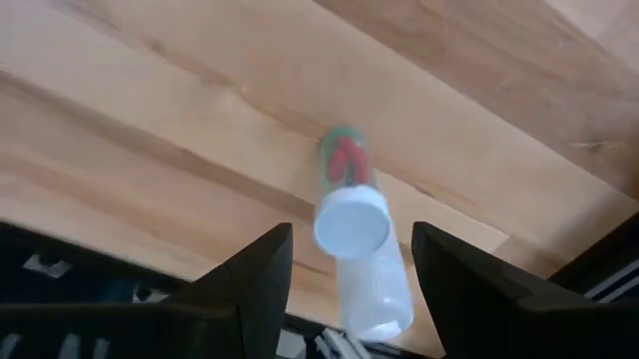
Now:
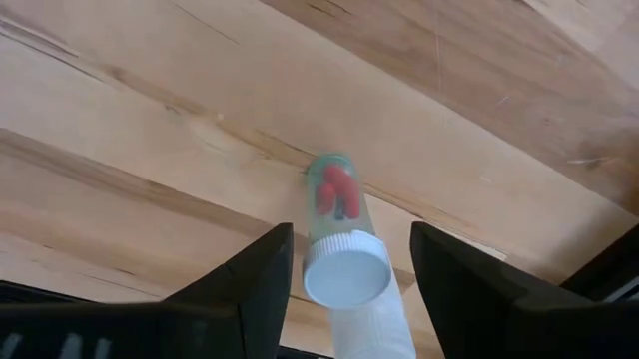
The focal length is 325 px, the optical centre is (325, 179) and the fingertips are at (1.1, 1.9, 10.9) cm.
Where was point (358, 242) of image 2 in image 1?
[363, 195]
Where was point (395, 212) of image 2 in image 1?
[402, 187]
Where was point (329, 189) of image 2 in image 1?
[341, 155]
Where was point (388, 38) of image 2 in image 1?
[399, 19]
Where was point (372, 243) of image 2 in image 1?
[376, 198]
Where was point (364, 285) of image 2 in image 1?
[367, 234]
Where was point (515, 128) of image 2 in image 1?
[517, 109]
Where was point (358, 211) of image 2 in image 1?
[367, 178]
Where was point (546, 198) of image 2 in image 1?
[548, 181]
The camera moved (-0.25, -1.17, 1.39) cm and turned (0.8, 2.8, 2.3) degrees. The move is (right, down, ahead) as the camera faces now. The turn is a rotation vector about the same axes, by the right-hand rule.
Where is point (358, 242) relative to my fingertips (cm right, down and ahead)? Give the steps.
Match in image 1: (363, 195)
Lens distortion: small
Without the rotation = (363, 195) rotated by (-0.8, -2.8, -2.3) degrees = (348, 198)
Shift in y = 198 - 242 = -44 px
Pixels from centre = 198 - 179 = 19 px
Depth = (focal length * move down - pixels from centre * move ahead) / shift = (325 * (-1.17) - 19 * 1.39) / (-44) = (-380.25 - 26.41) / (-44) = -406.66 / (-44) = 9.2 cm
Right of the camera = (x - centre x) * depth / focal length = (358 - 325) * 9.2 / 325 = 0.9 cm
Down from the camera = (y - centre y) * depth / focal length = (242 - 179) * 9.2 / 325 = 1.8 cm
From the fingertips = (right, down, depth) - fingertips = (0.9, 1.8, 9.2) - (1.1, 1.9, 10.9) = (-0.2, -0.1, -1.7) cm
Between the fingers? yes
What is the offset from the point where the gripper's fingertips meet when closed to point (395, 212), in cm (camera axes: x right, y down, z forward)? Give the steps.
Match in image 1: (402, 187)
Lens distortion: small
Without the rotation = (402, 187) rotated by (-0.8, -2.8, -2.3) degrees = (386, 189)
Shift in y = 189 - 212 = -23 px
Pixels from centre = 189 - 179 = 10 px
Depth = (focal length * move down - pixels from centre * move ahead) / shift = (325 * (-1.17) - 10 * 1.39) / (-23) = (-380.25 - 13.9) / (-23) = -394.15 / (-23) = 17.1 cm
Right of the camera = (x - centre x) * depth / focal length = (395 - 325) * 17.1 / 325 = 3.7 cm
Down from the camera = (y - centre y) * depth / focal length = (212 - 179) * 17.1 / 325 = 1.7 cm
From the fingertips = (right, down, depth) - fingertips = (3.7, 1.7, 17.1) - (1.1, 1.9, 10.9) = (2.6, -0.2, 6.2) cm
Between the fingers? no
